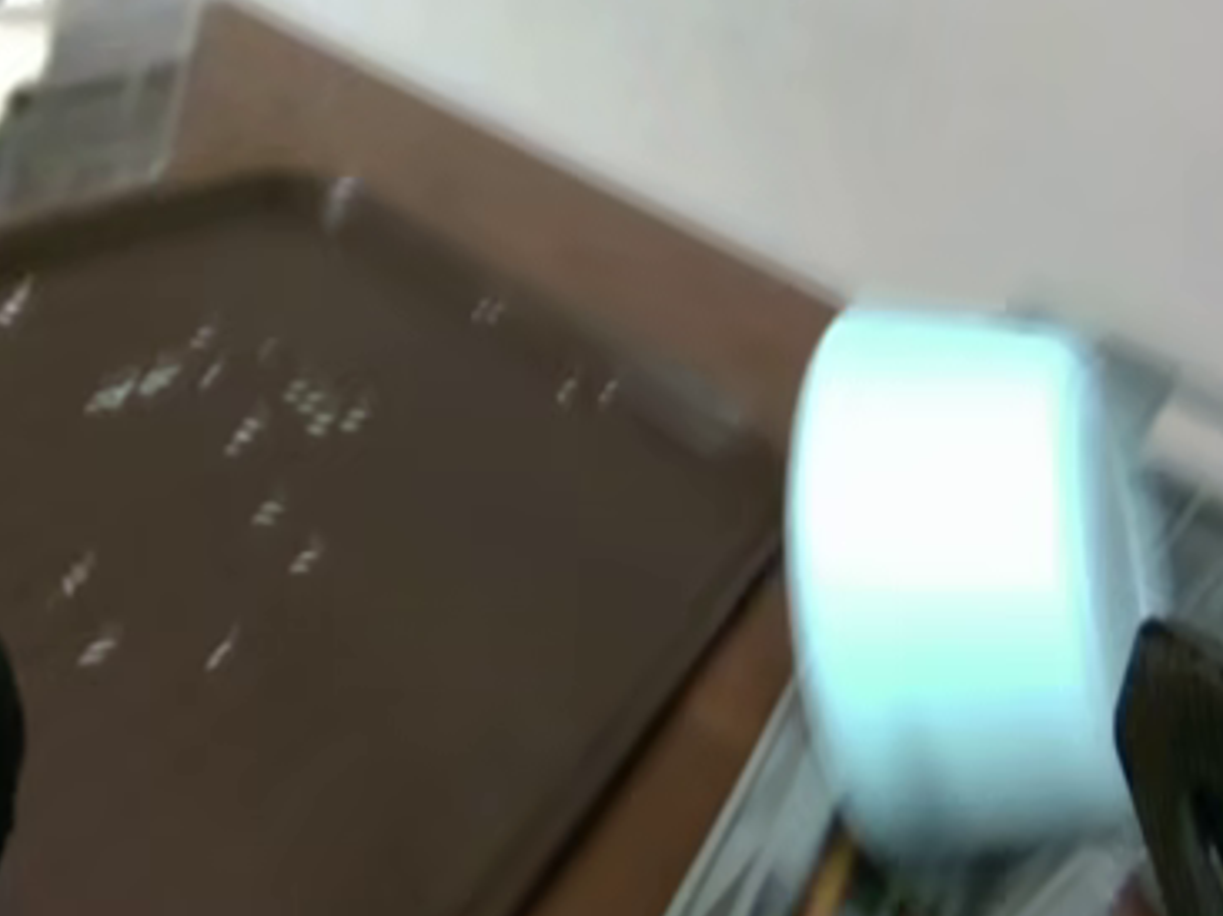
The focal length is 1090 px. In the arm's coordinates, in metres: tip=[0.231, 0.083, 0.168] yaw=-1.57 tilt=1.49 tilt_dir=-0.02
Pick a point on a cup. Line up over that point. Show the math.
Cup: at (960, 573)
Spot straight below the gripper: below the picture
Error right in the picture ≈ 0.082 m
Error up in the picture ≈ 0.081 m
Picture right, in the arm's axes = (cos(yaw), sin(yaw)) = (cos(-1.57), sin(-1.57)) = (0.001, -1.000)
Picture up, in the arm's axes = (-sin(yaw), cos(yaw)) = (1.000, 0.001)
Move = error right × picture right + error up × picture up = 0.082 × (0.001, -1.000) + 0.081 × (1.000, 0.001) = (0.081, -0.082) m
Goal = tip + move = (0.231, 0.083) + (0.081, -0.082) = (0.312, 0.001) m
Distance to move = √(0.081² + (-0.082)²) = 0.115 m
Lined up before moving (within 0.02 m)? 0.115 ≥ 0.02, so no
